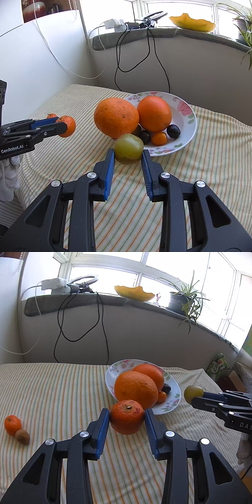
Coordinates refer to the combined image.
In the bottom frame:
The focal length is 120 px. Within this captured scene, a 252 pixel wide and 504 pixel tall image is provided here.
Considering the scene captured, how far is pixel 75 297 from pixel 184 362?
0.659 meters

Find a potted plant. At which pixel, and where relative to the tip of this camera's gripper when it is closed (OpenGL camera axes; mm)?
(184,300), offset (259, 384, -272)

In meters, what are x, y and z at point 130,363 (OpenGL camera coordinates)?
(0.012, 0.037, -0.312)

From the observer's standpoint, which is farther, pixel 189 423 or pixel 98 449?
pixel 189 423

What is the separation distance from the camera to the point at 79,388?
24.2 centimetres

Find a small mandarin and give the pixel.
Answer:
[12,424]

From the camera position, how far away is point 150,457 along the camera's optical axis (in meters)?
0.156

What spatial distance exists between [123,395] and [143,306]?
0.401m

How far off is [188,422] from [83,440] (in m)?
0.235

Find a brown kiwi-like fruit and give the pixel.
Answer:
(22,437)

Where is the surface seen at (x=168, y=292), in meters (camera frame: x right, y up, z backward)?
(0.460, 0.940, -0.991)

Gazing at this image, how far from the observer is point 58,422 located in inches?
6.75

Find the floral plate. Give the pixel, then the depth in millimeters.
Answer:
[174, 387], 271 millimeters

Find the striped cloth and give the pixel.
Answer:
[62,397]

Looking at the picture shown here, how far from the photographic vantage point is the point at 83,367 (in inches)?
11.90

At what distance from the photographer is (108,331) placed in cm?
44.7

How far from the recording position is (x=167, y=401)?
24.2 centimetres

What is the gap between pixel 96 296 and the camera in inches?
13.72

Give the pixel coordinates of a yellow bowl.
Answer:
(135,294)

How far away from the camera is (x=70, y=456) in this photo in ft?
0.176

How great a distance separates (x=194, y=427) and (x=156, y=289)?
1.291m

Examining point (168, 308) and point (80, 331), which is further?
point (168, 308)
